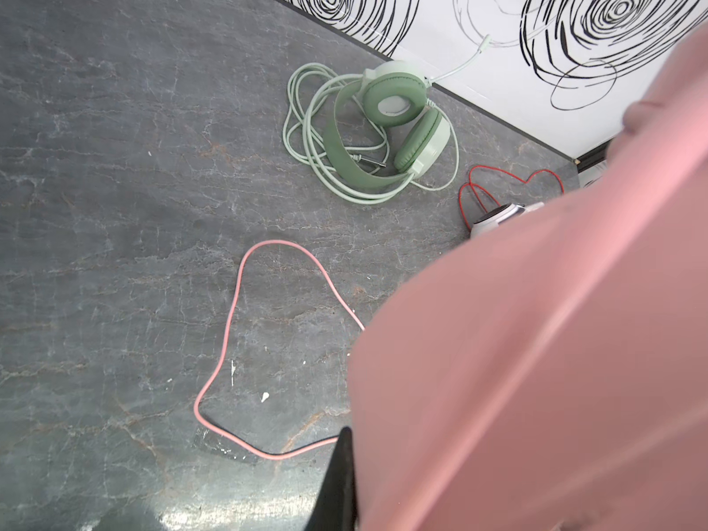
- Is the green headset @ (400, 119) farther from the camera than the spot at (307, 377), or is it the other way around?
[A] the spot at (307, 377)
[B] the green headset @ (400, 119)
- [B] the green headset @ (400, 119)
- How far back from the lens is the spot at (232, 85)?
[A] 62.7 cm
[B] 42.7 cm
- [B] 42.7 cm
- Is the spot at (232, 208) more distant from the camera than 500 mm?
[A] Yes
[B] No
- [B] No
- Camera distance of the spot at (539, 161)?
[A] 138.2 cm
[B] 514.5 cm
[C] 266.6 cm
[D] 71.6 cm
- [D] 71.6 cm
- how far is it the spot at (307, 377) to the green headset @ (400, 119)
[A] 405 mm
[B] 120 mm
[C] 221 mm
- [A] 405 mm
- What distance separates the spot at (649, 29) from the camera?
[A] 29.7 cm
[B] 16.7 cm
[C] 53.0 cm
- [C] 53.0 cm
